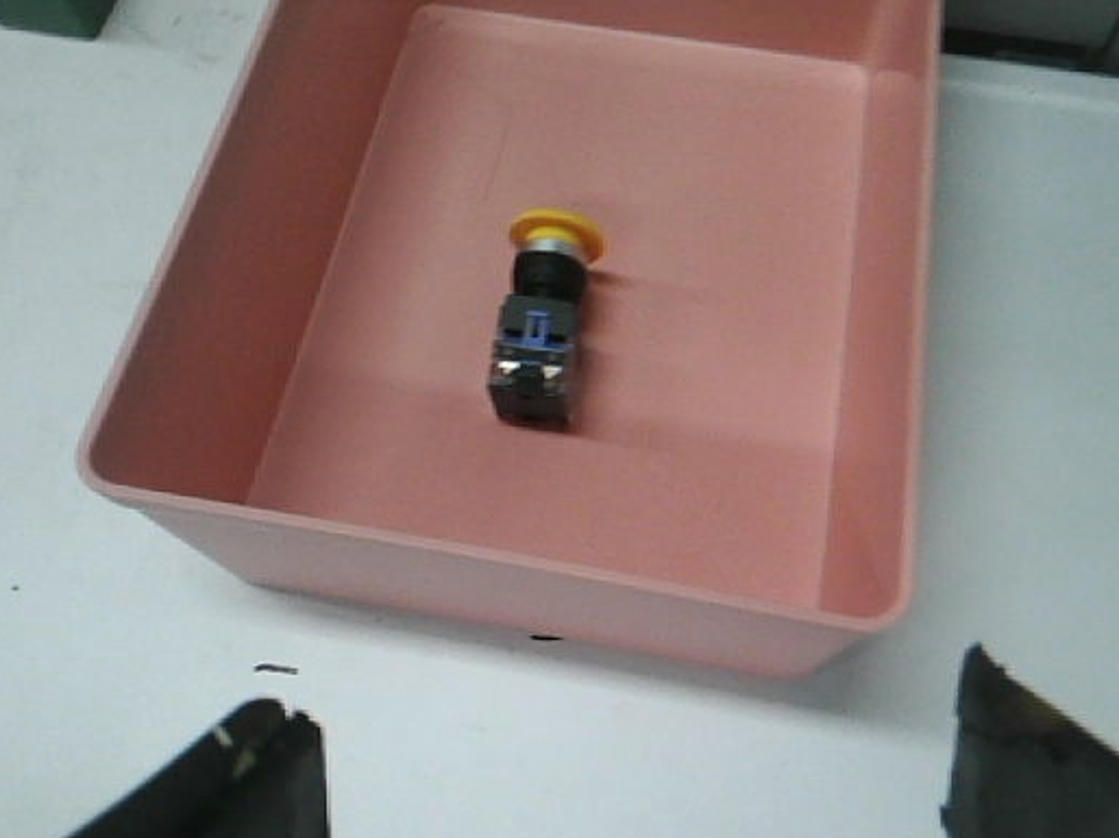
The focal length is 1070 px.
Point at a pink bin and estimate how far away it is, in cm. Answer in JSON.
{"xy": [294, 414], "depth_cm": 42.0}
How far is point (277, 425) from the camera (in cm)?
41.8
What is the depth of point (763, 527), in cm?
40.4
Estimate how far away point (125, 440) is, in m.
0.322
